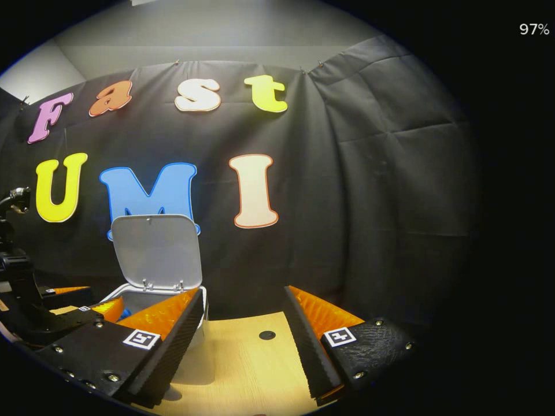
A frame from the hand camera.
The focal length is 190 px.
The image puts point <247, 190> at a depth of 649 mm.
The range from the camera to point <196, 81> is 579 mm.
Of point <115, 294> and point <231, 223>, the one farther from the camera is point <231, 223>.
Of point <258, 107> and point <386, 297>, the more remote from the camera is point <258, 107>.
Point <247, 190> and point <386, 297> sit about 730 mm from each other.
